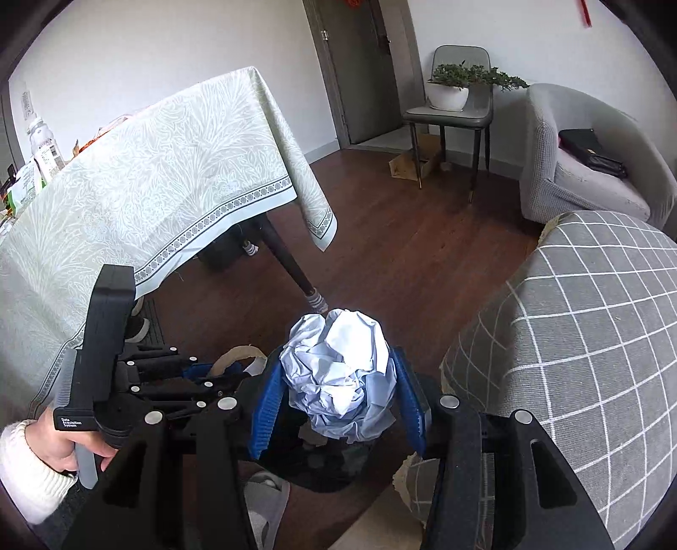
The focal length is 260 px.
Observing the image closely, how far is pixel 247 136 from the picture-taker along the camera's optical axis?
15.14 inches

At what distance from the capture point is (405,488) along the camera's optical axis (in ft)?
0.53

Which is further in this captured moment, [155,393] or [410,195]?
[410,195]

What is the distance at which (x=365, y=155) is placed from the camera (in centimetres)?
185.7

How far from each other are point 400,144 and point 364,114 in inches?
20.16

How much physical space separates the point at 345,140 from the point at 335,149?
0.13 metres

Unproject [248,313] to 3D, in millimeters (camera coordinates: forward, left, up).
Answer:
(927, 334, -106)

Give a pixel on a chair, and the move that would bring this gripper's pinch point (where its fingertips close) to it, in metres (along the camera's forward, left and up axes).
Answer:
[474,114], offset (0.769, -0.638, 0.839)

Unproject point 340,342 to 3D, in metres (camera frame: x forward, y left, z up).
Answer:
(0.101, -0.001, -0.023)

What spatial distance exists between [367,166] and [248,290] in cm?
122.3

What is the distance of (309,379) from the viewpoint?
0.320 feet

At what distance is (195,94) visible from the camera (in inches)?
11.41

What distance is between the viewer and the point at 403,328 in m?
0.75

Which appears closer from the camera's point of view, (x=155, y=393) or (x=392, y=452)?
(x=155, y=393)

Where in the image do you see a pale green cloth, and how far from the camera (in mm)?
[148,191], 316 mm

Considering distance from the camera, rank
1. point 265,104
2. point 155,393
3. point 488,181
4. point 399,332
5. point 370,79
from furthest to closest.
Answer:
point 370,79
point 488,181
point 399,332
point 265,104
point 155,393

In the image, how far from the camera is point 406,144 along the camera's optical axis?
1.86 metres

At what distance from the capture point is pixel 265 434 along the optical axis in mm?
80

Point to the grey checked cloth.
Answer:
(593, 339)

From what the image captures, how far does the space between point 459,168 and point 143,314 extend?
205.4 cm
